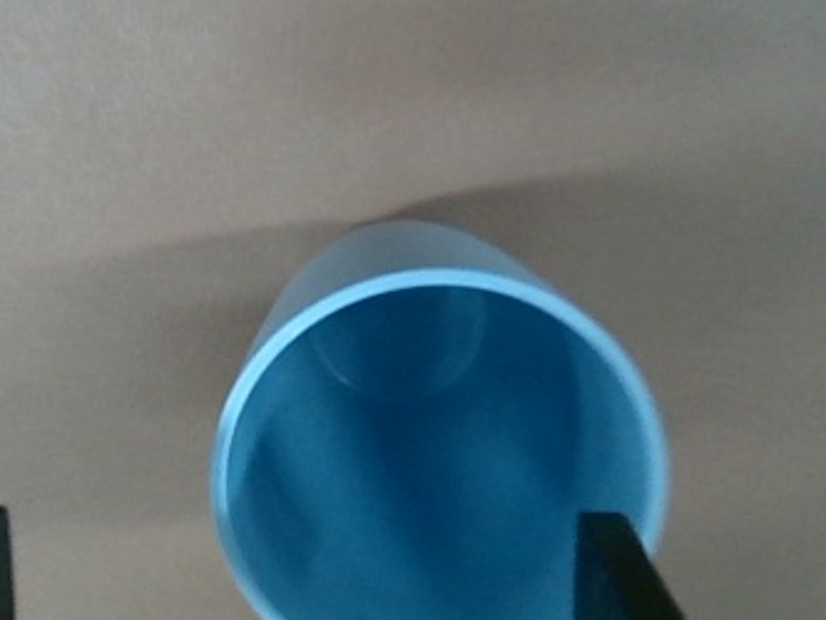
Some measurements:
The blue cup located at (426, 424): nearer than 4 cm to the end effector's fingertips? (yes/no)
no
